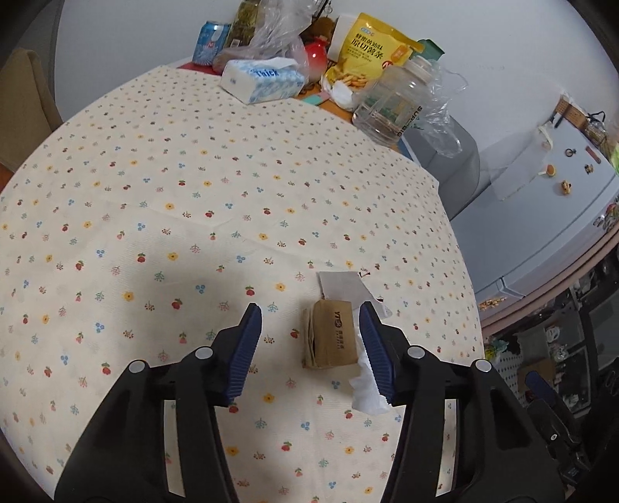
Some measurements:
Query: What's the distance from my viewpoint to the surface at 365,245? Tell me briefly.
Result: Somewhere near 26.0 cm.
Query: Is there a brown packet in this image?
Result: Yes.
